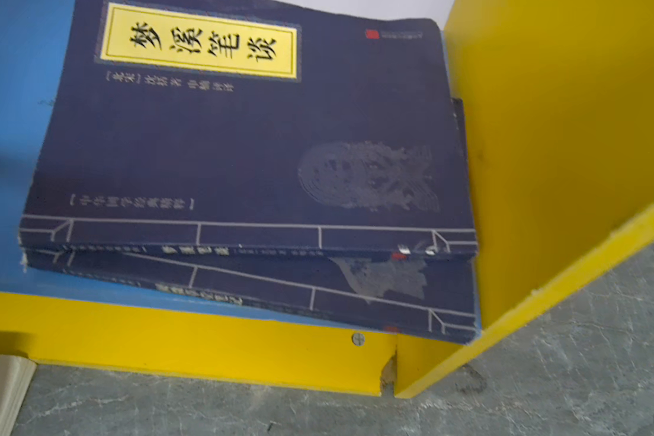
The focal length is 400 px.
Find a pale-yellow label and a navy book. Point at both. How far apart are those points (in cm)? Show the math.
Pale-yellow label: pixel (151, 37), depth ~ 19.1 cm
Navy book: pixel (254, 125), depth ~ 17.9 cm
Offset in the image plane ~ 6.7 cm
Depth offset = 19.1 - 17.9 = 1.2 cm
Straight-line distance = sqrt(offset in the image plane**2 + depth offset**2) = sqrt(6.7**2 + 1.2**2) = 6.8 cm
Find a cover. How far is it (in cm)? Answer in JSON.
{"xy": [412, 295], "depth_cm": 16.7}
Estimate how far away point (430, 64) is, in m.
0.204
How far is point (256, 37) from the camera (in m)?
0.198
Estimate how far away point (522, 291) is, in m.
0.147
